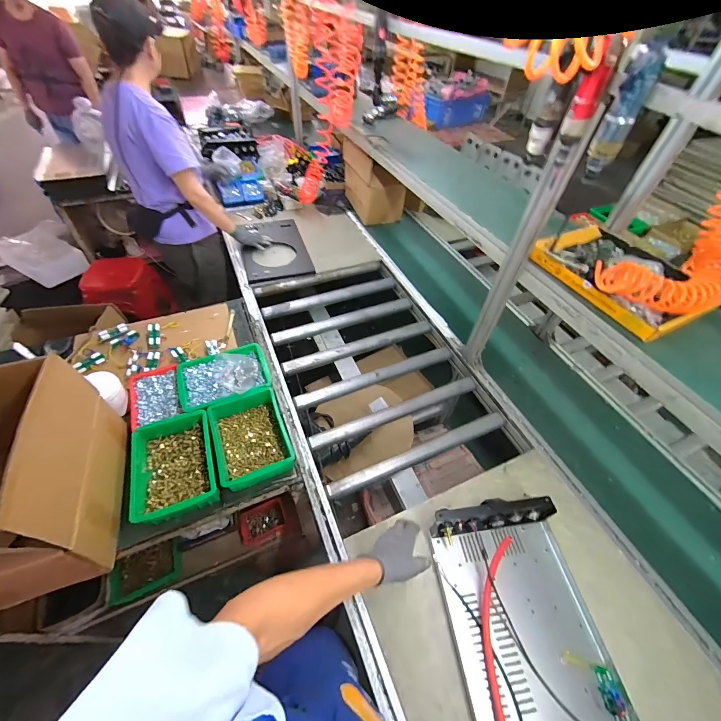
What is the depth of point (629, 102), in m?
0.504
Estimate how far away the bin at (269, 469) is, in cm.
87.6
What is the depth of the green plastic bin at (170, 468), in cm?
82.2
